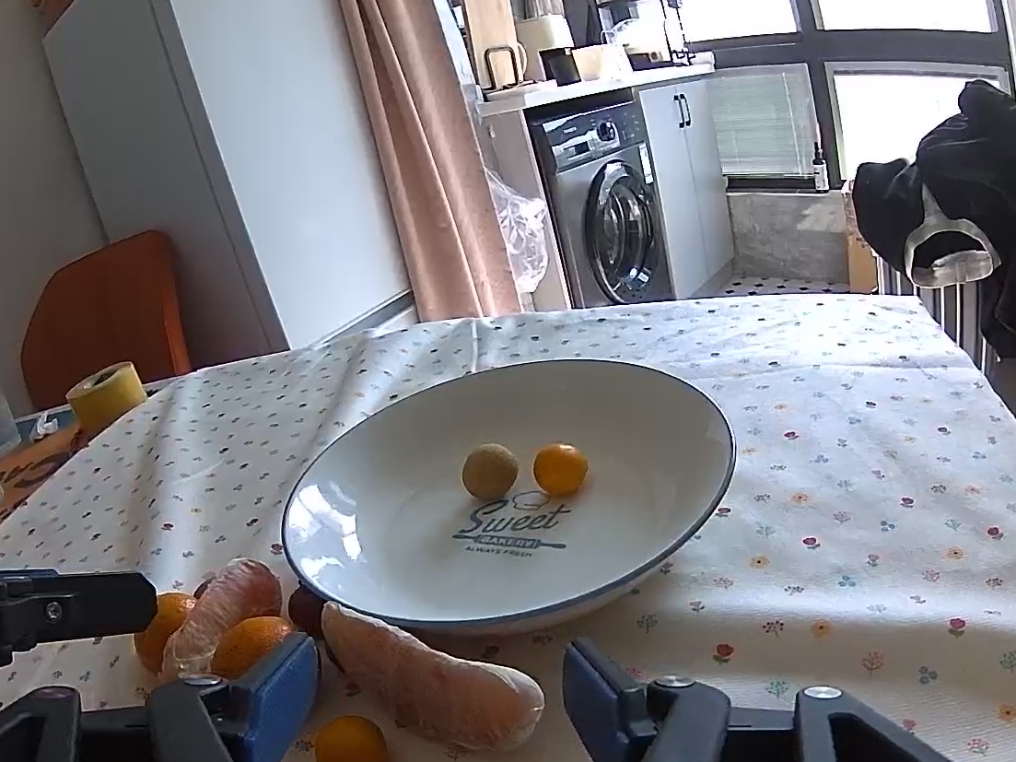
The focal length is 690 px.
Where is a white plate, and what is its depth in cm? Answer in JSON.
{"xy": [382, 530], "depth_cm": 33.7}
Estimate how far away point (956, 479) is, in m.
0.250
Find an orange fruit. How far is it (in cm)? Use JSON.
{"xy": [352, 755], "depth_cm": 21.2}
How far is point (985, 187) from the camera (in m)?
0.725
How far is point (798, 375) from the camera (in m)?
0.364
